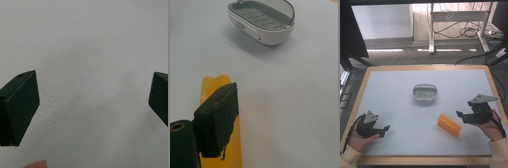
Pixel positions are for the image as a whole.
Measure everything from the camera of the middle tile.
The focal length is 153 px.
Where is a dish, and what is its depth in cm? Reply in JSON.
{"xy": [264, 21], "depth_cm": 27.7}
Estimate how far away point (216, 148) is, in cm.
6.9
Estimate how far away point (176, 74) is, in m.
0.256
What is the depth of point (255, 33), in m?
0.254
